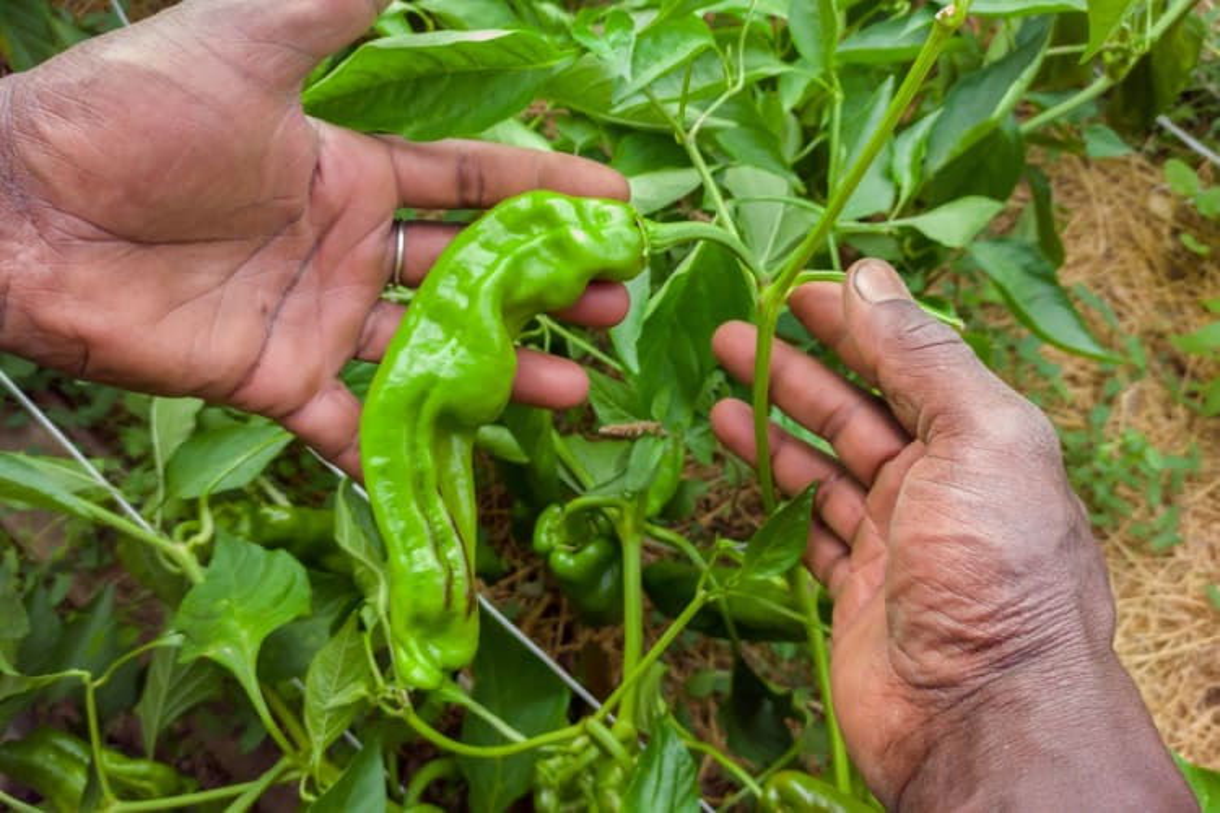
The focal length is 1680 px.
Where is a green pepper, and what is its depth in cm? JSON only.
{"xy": [467, 397], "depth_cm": 53.3}
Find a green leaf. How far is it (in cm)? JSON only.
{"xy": [436, 83], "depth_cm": 50.0}
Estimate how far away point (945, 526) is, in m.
0.492
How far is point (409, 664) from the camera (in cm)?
53.4
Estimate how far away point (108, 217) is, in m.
0.528
